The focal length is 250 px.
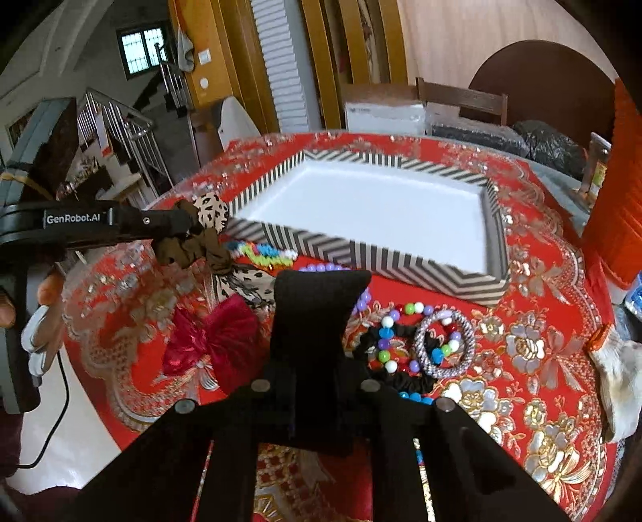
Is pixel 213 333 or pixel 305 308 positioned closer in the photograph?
pixel 305 308

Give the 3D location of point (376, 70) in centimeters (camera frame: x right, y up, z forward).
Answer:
(32.1, 98.9, 85.7)

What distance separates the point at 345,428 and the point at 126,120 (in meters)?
2.642

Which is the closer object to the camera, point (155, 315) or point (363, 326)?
point (363, 326)

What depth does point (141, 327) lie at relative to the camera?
0.231m

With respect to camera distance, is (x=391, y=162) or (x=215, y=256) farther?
(x=391, y=162)

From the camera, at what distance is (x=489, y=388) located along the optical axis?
135 millimetres

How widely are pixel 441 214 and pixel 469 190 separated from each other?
0.091 meters

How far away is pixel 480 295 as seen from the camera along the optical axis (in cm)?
17.7

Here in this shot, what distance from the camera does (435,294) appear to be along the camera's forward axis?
0.205 meters

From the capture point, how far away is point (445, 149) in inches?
18.05

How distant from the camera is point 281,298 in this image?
120 millimetres

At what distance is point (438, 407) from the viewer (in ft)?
0.205

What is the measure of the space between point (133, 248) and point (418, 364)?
466 mm

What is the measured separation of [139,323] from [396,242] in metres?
0.312

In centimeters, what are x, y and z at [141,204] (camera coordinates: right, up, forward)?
(-200.6, 83.0, 233.6)

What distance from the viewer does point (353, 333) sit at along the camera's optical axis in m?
0.194

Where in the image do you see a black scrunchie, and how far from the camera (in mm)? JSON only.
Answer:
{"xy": [405, 382], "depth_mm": 150}
